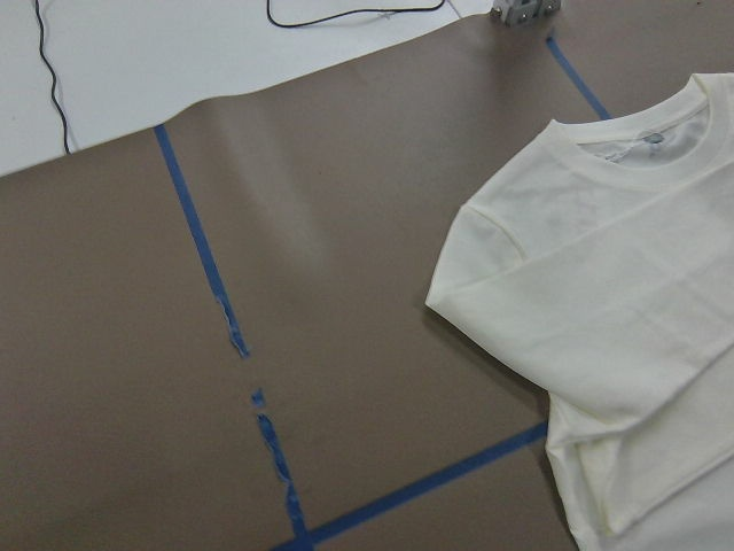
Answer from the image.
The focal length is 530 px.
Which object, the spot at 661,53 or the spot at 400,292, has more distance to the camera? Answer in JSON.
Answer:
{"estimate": "spot at 661,53"}
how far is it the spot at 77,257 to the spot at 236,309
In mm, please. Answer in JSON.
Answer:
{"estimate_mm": 147}
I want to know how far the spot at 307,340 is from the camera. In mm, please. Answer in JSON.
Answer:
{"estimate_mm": 425}
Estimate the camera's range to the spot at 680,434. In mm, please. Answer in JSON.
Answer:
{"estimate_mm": 395}
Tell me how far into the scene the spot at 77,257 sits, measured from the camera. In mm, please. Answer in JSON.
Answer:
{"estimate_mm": 452}
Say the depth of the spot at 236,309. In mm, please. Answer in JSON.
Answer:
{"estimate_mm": 435}
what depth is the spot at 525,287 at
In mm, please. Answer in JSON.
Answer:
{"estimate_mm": 441}
